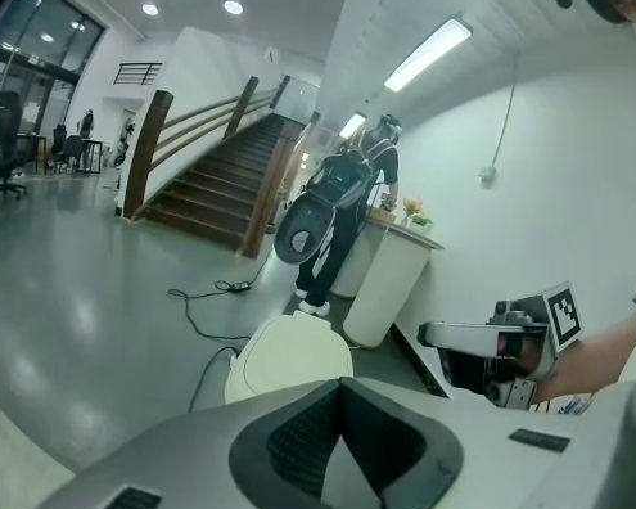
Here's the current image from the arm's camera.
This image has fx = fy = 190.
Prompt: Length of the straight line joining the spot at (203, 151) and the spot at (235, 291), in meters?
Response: 2.81 meters

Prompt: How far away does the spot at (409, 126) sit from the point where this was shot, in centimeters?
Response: 234 centimeters

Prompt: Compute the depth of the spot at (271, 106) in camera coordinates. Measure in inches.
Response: 198 inches

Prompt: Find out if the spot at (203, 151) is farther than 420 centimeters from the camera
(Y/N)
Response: N

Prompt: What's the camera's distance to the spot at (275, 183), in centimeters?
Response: 175 centimeters

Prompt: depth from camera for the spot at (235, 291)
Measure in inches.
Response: 49 inches

